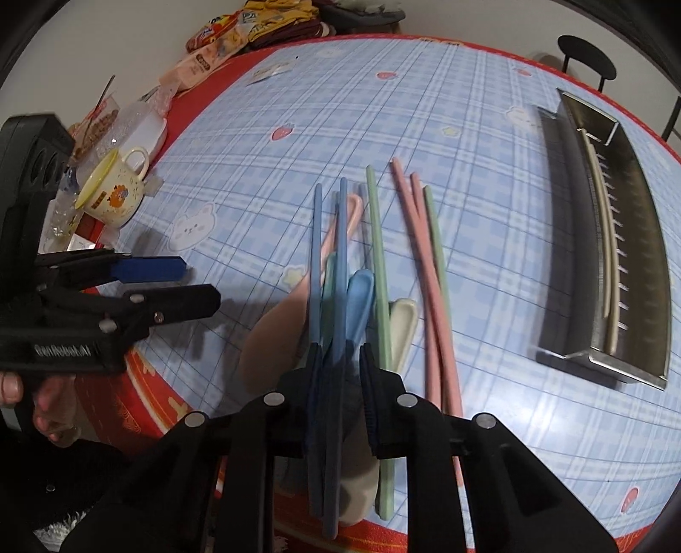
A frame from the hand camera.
[request] For this image, determine the depth of pixel (173, 226). [centimeters] No need to be exact.
[reply] Roughly 24 centimetres
[request] From this vantage point, how far off is pixel (140, 208)? [centimeters] No need to be exact.
[reply] Roughly 28 centimetres
[request] I need the actual distance from pixel (472, 126) to pixel (178, 372), not the on-screen one. [centimeters] No need to be exact.
[reply] Roughly 34 centimetres
[request] Measure pixel (307, 153) to pixel (173, 226), straight line. [centimeters] No need to be exact.
[reply] Roughly 16 centimetres
[request] What depth does the camera see pixel (178, 372) at? [centimeters] No need to be exact.
[reply] Roughly 17 centimetres
[request] Camera-to-pixel (472, 126) range? [centimeters] No need to be exact.
[reply] Roughly 19 centimetres
[request] Please give distance of pixel (140, 208) from pixel (266, 206). [centimeters] No need to be exact.
[reply] Roughly 23 centimetres
